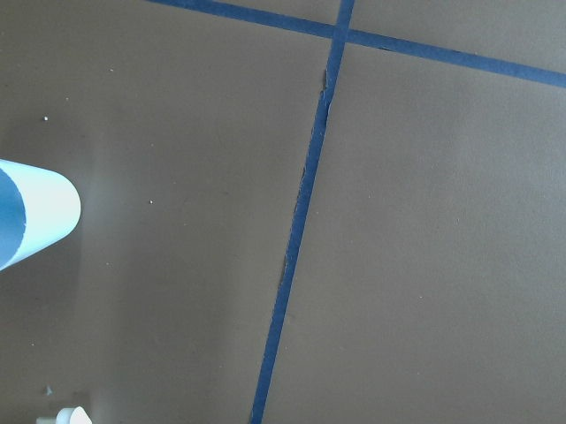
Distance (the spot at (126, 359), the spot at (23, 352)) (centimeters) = 8.8
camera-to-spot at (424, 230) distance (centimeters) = 32.4
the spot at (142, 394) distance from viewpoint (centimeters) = 34.3
